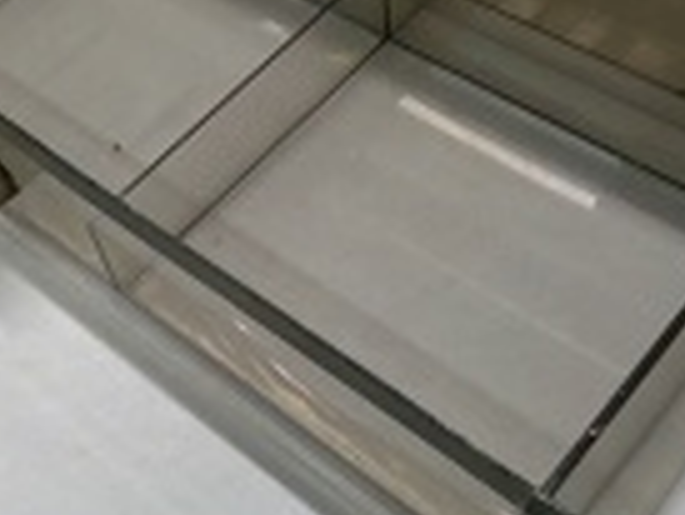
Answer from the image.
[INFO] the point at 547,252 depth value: 0.16 m
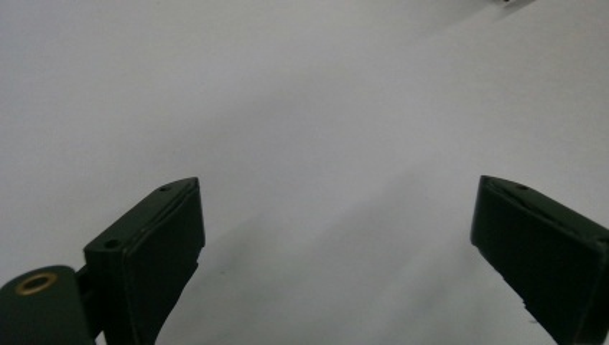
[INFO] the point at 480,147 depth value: 0.14 m
